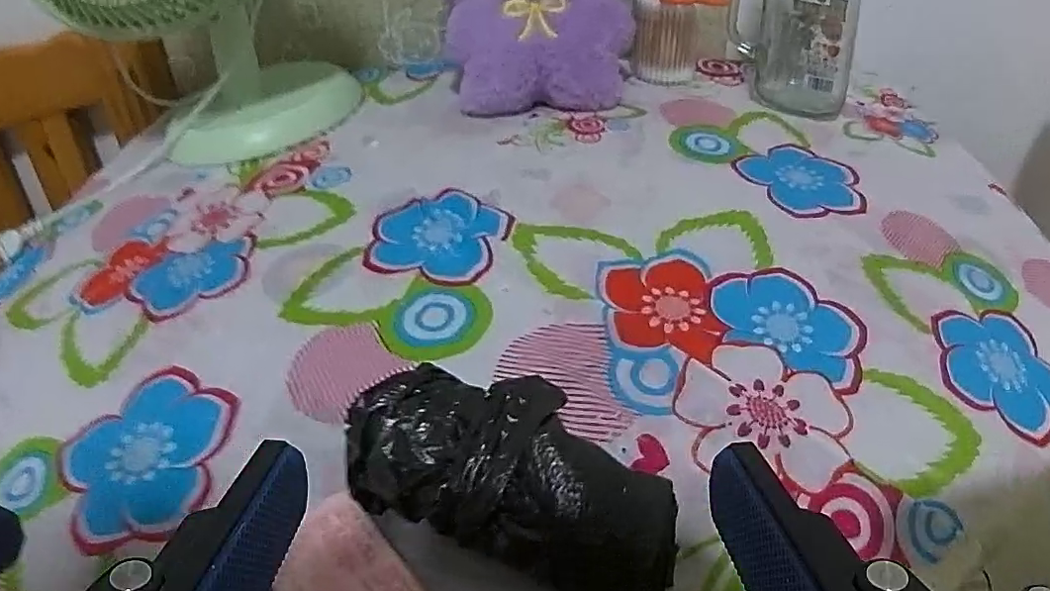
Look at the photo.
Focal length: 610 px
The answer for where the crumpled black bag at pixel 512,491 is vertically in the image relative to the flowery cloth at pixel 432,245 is down.
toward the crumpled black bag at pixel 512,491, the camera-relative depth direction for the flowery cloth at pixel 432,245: closer
